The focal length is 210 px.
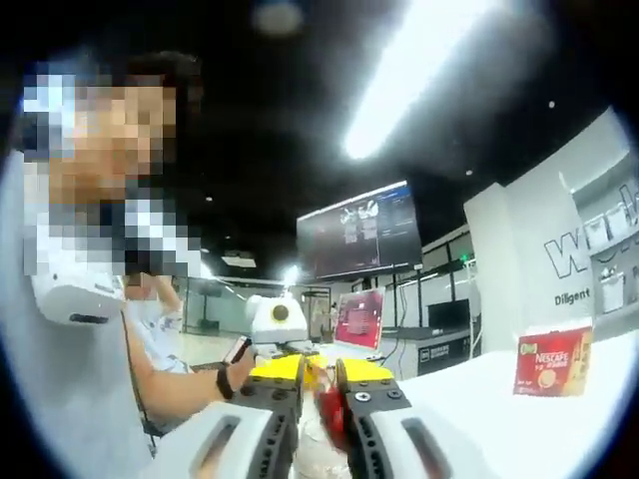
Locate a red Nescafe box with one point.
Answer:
(552, 363)

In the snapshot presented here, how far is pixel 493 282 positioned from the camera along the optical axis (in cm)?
198.7

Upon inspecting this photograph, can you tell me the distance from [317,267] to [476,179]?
2.525 meters

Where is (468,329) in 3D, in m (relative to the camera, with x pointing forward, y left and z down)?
(2.147, -1.905, 0.926)

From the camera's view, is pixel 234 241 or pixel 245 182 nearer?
pixel 245 182

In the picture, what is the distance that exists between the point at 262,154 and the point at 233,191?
84.4 centimetres

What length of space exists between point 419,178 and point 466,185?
0.724 m

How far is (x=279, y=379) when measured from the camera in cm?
7.9

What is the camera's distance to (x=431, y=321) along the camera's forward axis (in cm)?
340.1

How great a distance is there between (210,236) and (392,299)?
181.90 inches

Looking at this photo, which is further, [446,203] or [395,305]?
[395,305]

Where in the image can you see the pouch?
[332,414]

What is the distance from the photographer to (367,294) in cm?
82.4

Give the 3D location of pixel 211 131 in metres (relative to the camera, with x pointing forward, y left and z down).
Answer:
(1.647, 1.139, -1.310)

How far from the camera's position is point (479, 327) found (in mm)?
2064

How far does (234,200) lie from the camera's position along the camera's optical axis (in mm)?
2806

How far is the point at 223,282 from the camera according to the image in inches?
207.70

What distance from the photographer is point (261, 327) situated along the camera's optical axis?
259mm

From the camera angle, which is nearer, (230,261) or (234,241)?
(234,241)
